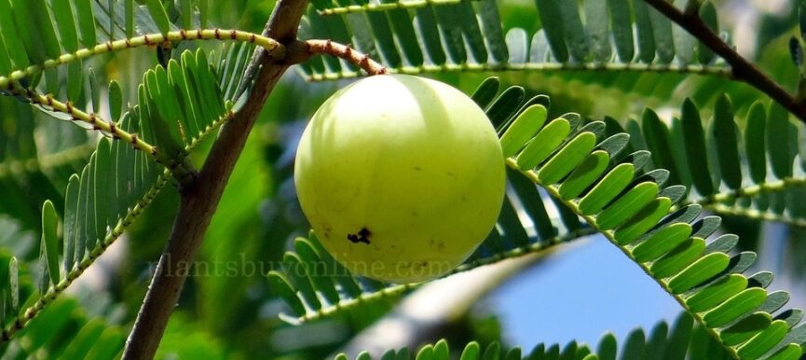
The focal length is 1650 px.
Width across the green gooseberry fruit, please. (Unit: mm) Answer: 26 mm
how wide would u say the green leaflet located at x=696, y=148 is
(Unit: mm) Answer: 3 mm
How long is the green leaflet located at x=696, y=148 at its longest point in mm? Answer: 16 mm
